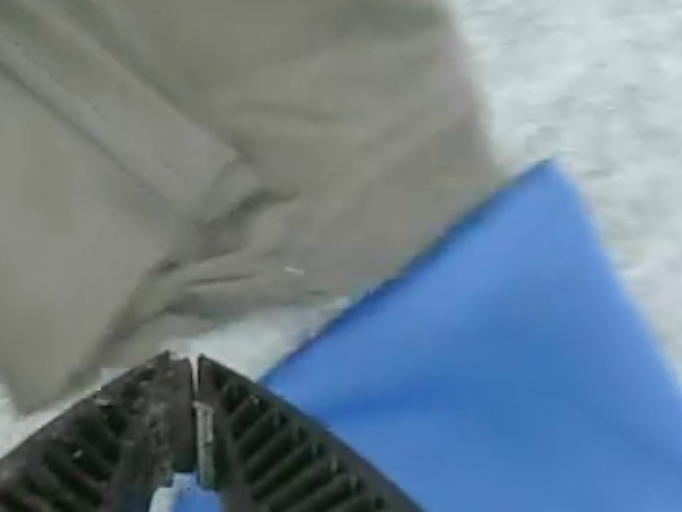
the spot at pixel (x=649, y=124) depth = 25.5 centimeters.
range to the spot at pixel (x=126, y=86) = 18.3 centimeters.
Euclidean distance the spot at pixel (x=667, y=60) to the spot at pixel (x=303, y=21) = 11.4 centimeters.
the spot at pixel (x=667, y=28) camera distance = 24.6 centimeters.
